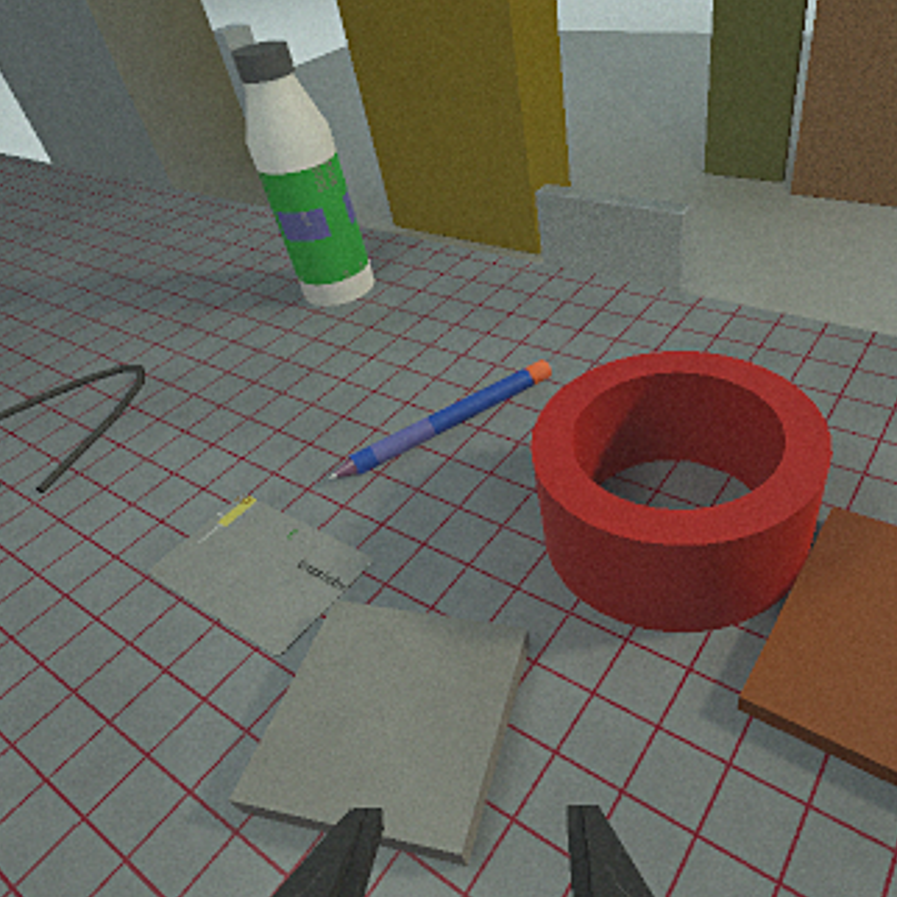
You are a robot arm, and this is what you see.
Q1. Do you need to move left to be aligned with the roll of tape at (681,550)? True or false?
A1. False

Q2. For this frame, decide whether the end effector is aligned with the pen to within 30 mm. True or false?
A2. False

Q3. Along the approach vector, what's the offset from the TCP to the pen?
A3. 240 mm

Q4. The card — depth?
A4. 295 mm

